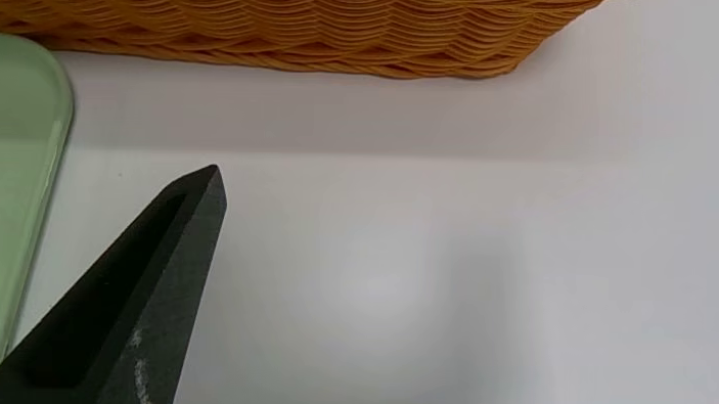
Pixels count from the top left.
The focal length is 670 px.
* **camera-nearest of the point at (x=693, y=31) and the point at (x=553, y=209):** The point at (x=553, y=209).
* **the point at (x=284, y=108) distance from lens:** 287 millimeters.
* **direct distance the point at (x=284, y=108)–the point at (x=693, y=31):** 204 millimeters.
